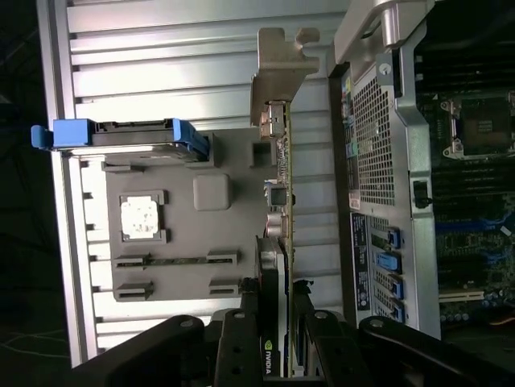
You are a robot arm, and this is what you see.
Operator: Suppose you list the objects from nearest to farthest relative to the camera. Is the metal bracket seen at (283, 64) listed earlier than the white processor chip seen at (140, 217)?
a) yes
b) no
Robot: a)
Operator: To put the metal bracket on the opposite side of the white processor chip seen at (140, 217) in the camera's view, should it be moved left or right?
a) right
b) left
Robot: b)
Operator: If the white processor chip seen at (140, 217) were perfectly sharp in this shot, would any blur on the metal bracket come from it being in front of the focus or behind the focus?
a) in front of the focus
b) behind the focus
Robot: a)
Operator: Sweeping a vertical line from the image's left edge toward its right, would it reach the metal bracket before the white processor chip seen at (140, 217)?
a) no
b) yes
Robot: a)
